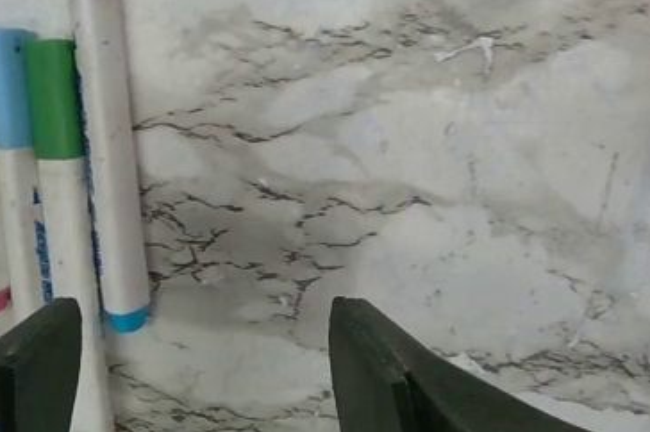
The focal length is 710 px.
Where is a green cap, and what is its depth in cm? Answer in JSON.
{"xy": [52, 97], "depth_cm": 17.9}
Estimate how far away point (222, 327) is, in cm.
20.4
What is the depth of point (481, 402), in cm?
8.8
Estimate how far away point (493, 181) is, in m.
0.194
